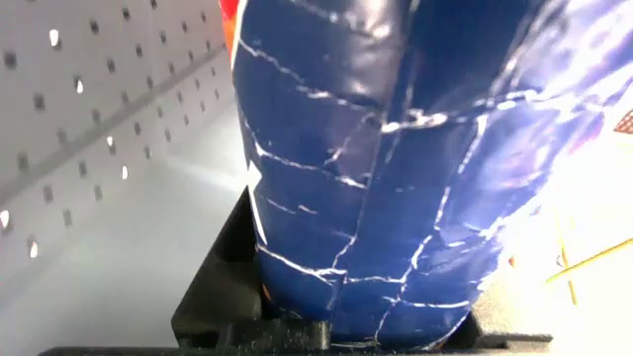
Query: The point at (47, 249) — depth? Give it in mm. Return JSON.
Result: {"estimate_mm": 200}
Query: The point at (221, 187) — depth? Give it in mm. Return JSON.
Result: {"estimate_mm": 259}
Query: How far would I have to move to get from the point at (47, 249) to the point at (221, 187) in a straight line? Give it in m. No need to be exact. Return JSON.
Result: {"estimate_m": 0.12}
